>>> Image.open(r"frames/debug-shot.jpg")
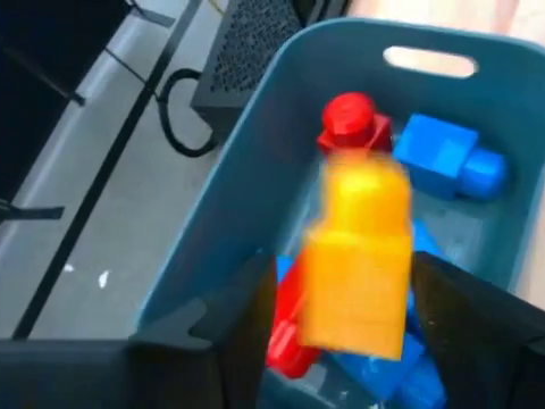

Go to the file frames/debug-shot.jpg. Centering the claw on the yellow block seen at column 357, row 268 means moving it 2 mm right and 5 mm up.
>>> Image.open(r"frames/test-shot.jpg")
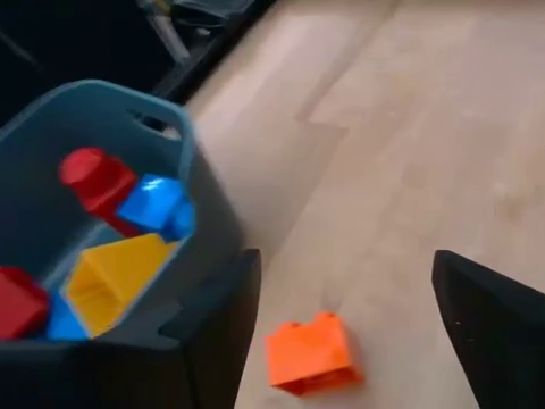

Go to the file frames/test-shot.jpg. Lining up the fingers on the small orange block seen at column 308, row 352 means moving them 12 mm left and 48 mm down.
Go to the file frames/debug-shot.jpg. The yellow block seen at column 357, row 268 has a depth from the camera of 100 mm.
